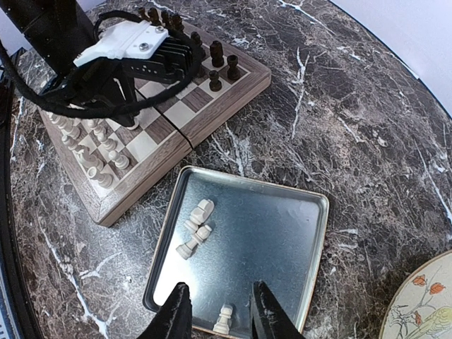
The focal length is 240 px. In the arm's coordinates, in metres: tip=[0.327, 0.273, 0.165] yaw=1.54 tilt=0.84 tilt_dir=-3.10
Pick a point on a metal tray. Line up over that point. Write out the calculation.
Metal tray: at (269, 226)
Spot straight below the gripper: (233, 275)
Offset right in the picture ≈ 0.039 m
Offset up in the picture ≈ 0.052 m
Picture right, in the arm's axes = (cos(yaw), sin(yaw)) = (cos(1.54), sin(1.54)) = (0.031, 1.000)
Picture up, in the arm's axes = (-sin(yaw), cos(yaw)) = (-1.000, 0.031)
Move = offset right · picture right + offset up · picture up = 0.039 · (0.031, 1.000) + 0.052 · (-1.000, 0.031) = (-0.051, 0.041) m
New position = tip + move = (0.327, 0.273) + (-0.051, 0.041) = (0.276, 0.314) m
Length of the move = √((-0.051)² + 0.041²) = 0.065 m
Lined up to begin with (within 0.02 m)? 0.065 ≥ 0.02, so no
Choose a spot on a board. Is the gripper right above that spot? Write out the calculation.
Board: at (154, 147)
Spot straight below the gripper: (233, 275)
Offset right in the picture ≈ -0.086 m
Offset up in the picture ≈ 0.138 m
Picture right, in the arm's axes = (cos(yaw), sin(yaw)) = (cos(1.54), sin(1.54)) = (0.031, 1.000)
Picture up, in the arm's axes = (-sin(yaw), cos(yaw)) = (-1.000, 0.031)
Move = offset right · picture right + offset up · picture up = -0.086 · (0.031, 1.000) + 0.138 · (-1.000, 0.031) = (-0.141, -0.082) m
New position = tip + move = (0.327, 0.273) + (-0.141, -0.082) = (0.186, 0.191) m
Length of the move = √((-0.141)² + (-0.082)²) = 0.163 m
Lined up (within 0.02 m)? 0.163 ≥ 0.02, so no
